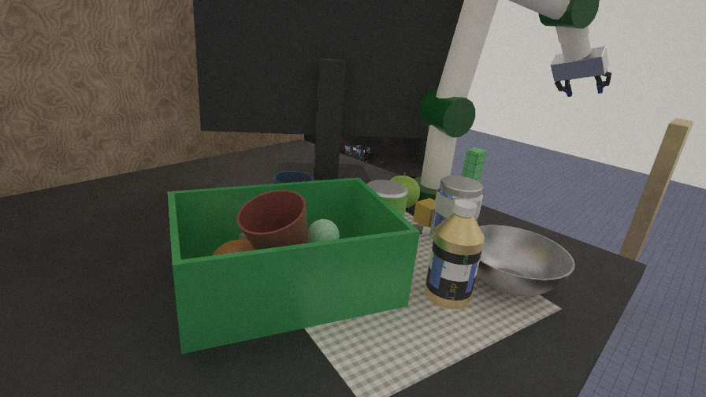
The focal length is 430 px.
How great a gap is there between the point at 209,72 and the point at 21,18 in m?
0.321

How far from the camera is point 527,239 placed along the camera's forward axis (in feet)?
2.392

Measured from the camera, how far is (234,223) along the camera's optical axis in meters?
0.662

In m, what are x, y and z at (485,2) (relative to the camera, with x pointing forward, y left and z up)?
(0.807, -0.251, 0.369)

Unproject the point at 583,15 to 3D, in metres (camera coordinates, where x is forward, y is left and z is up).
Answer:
(0.918, -0.494, 0.393)

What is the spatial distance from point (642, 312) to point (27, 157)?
2510 mm

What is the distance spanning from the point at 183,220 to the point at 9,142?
1.460ft

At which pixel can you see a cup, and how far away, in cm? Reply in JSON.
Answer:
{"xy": [273, 218], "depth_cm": 58.6}

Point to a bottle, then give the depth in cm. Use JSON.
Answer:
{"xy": [455, 257], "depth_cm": 57.9}

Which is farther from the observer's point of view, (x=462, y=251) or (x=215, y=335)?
(x=462, y=251)

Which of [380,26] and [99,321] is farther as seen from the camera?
[380,26]

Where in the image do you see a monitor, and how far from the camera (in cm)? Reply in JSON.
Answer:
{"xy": [321, 69], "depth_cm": 90.6}

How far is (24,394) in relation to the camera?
0.428 metres

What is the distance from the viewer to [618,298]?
26.38 inches

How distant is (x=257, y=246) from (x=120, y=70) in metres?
0.615

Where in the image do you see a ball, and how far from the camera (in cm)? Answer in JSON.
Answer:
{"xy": [322, 231], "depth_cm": 55.5}

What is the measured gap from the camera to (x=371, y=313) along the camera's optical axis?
0.586 meters

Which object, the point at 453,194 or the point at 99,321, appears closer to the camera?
the point at 99,321

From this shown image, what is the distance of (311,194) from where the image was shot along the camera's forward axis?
0.695 metres

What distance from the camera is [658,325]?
2.025 meters

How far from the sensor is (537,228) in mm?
881
